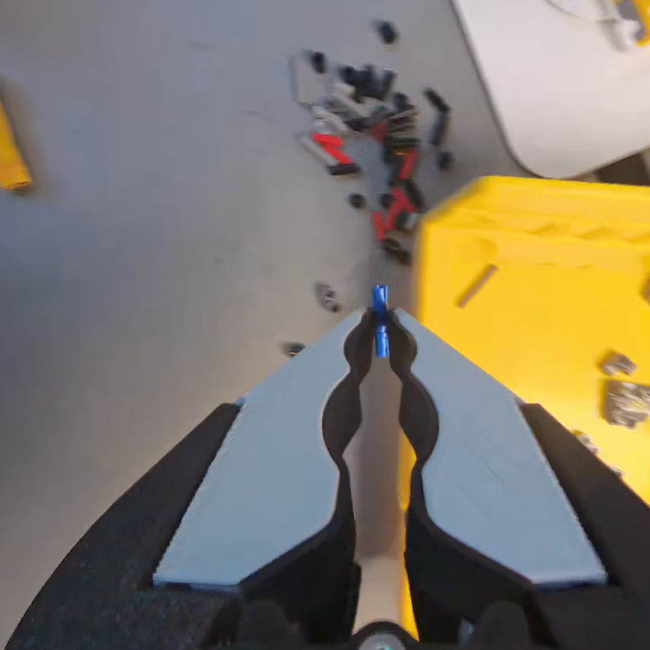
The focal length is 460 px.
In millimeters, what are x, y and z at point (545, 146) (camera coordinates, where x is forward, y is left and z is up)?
(257, -128, 101)

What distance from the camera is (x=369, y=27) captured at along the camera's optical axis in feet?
0.884

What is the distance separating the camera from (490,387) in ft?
0.313

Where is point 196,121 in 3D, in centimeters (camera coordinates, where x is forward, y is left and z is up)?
(27.7, 6.6, 11.0)

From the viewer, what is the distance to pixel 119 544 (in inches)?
2.76

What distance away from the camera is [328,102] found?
0.269 metres

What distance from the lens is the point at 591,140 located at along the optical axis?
25.5cm

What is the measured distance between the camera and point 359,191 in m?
0.270

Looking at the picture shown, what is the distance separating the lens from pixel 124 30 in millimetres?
280

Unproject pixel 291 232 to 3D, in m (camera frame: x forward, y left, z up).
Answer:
(0.273, 0.015, 0.051)

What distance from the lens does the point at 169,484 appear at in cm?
8.0

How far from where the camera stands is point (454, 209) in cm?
18.9
